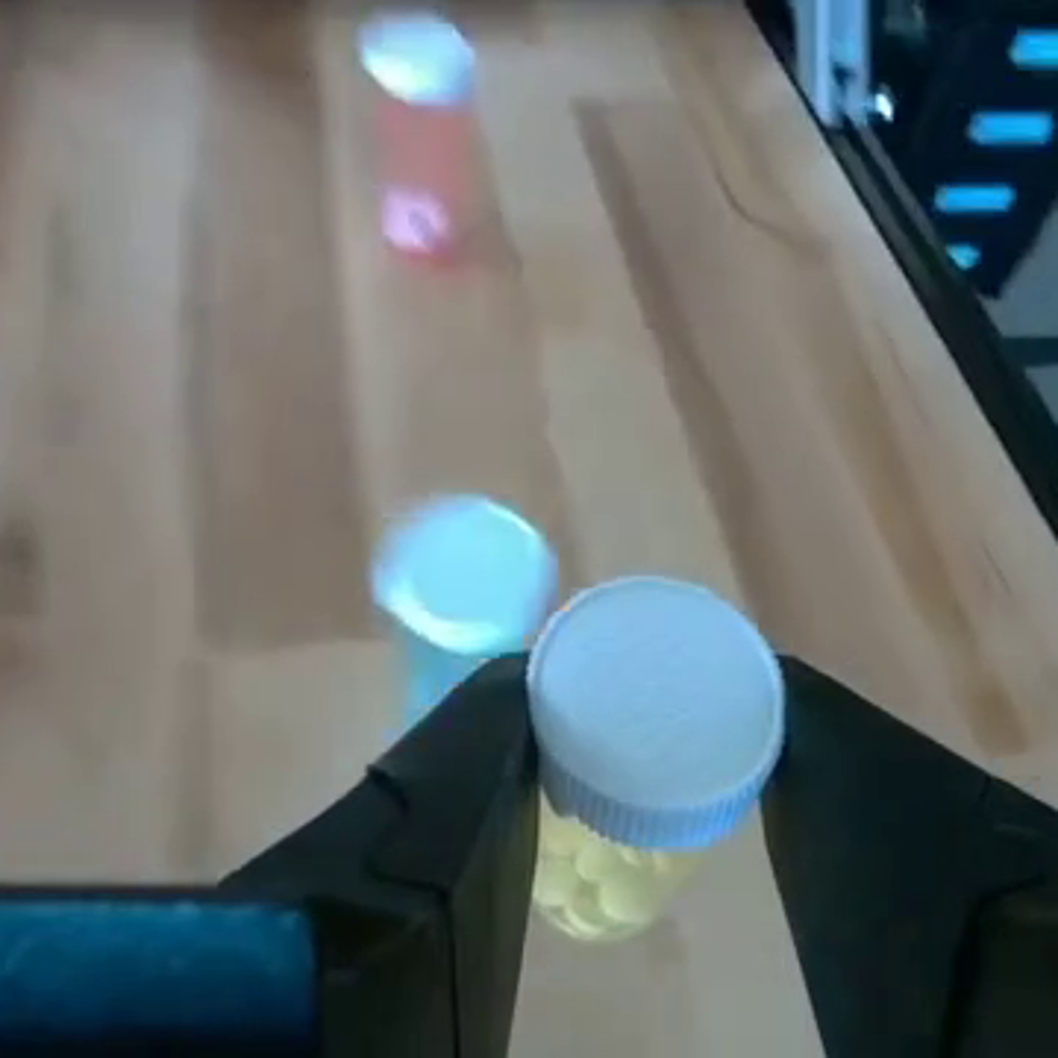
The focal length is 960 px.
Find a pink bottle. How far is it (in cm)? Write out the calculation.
Pixel: (415, 54)
Edges: (377, 136), (471, 136)
Size in the image = 471 − 377 = 94 px
Physical size ≈ 2.6 cm
Depth = focal length × physical size ÷ size in the image = 960 × 2.6 ÷ 94 = 26.6 cm
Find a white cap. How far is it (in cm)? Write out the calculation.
Pixel: (659, 692)
Edges: (655, 577), (655, 847)
Size in the image = 847 − 577 = 270 px
Physical size ≈ 2.8 cm
Depth = focal length × physical size ÷ size in the image = 960 × 2.8 ÷ 270 = 10.0 cm
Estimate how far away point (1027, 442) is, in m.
0.278
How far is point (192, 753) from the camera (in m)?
0.197
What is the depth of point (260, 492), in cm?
23.6
